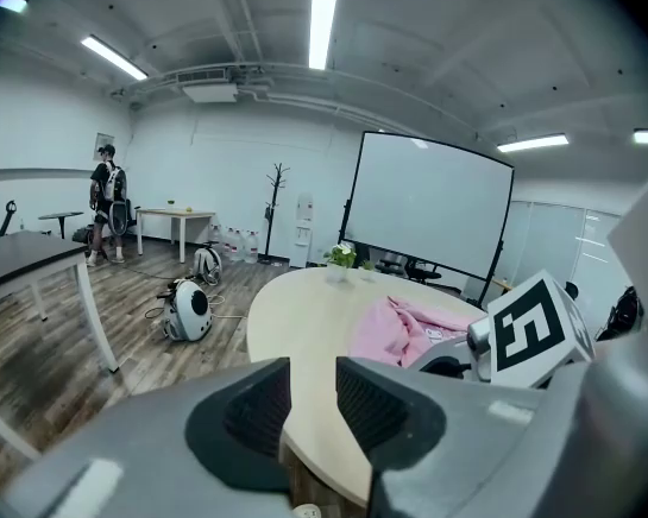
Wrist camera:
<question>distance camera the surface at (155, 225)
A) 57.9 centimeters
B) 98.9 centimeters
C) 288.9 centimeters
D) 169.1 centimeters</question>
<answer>C</answer>
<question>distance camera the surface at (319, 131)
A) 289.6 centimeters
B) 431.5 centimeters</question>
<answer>A</answer>
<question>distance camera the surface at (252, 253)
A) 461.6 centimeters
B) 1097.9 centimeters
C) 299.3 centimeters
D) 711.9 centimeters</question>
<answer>C</answer>
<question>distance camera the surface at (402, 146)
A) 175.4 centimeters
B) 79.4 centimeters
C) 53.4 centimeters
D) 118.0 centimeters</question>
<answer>D</answer>
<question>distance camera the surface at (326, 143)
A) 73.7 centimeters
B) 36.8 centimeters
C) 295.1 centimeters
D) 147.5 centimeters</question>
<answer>C</answer>
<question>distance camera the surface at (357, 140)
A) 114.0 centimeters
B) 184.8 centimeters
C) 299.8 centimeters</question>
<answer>C</answer>
